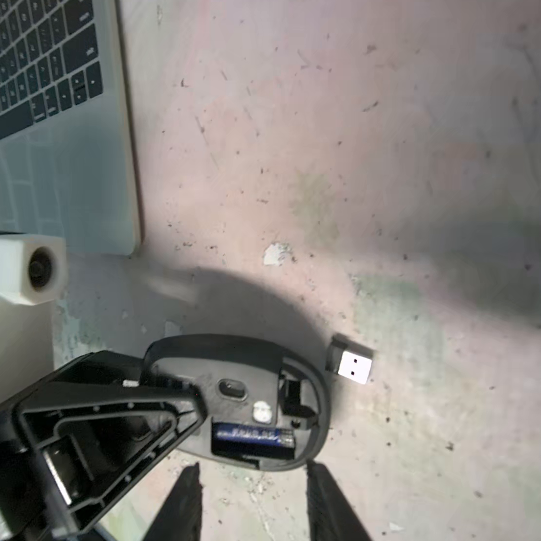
Would it be wrong to say the gripper is to the left of the wireless mouse receiver in the wrist camera image? Answer in JSON.
Answer: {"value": "no"}
If I stand where the camera is, which way do I move my hand to go from the battery at (252, 437) to the wireless mouse receiver, left or right? Answer in JSON.
Answer: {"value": "right"}
